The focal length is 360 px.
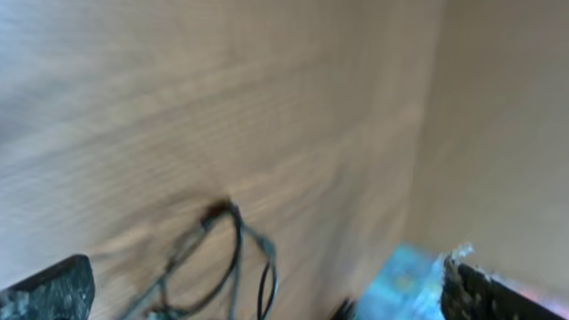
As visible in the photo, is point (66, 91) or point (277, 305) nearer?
point (66, 91)

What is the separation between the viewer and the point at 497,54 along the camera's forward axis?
84.4 cm

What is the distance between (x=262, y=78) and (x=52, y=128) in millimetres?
194

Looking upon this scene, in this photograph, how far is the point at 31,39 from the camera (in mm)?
175

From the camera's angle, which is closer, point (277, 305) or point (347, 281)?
point (277, 305)

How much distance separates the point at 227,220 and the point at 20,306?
280 mm

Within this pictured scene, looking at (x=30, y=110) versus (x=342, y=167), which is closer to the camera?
(x=30, y=110)

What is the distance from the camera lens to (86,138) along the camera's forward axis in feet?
0.692

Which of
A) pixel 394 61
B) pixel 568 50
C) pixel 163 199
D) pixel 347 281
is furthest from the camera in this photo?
pixel 568 50

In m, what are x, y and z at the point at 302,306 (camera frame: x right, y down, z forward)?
(0.027, 0.222, 0.554)

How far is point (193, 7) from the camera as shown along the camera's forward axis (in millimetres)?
254

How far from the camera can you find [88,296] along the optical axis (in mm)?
92

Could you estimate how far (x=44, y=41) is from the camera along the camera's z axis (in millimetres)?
180

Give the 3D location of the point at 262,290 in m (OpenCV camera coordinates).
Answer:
(-0.026, 0.158, 0.438)

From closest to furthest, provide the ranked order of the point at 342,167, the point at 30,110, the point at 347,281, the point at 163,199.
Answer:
the point at 30,110 → the point at 163,199 → the point at 342,167 → the point at 347,281

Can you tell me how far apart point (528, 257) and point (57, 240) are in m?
1.060

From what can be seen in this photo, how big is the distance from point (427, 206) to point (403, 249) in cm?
16.7

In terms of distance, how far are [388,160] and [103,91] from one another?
64.4 centimetres

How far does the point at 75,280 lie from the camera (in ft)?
0.282

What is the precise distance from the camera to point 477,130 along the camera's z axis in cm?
91.2

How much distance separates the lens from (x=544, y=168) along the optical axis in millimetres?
856

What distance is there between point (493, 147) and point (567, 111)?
16.5 cm

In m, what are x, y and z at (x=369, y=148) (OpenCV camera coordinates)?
(0.150, -0.020, 0.646)
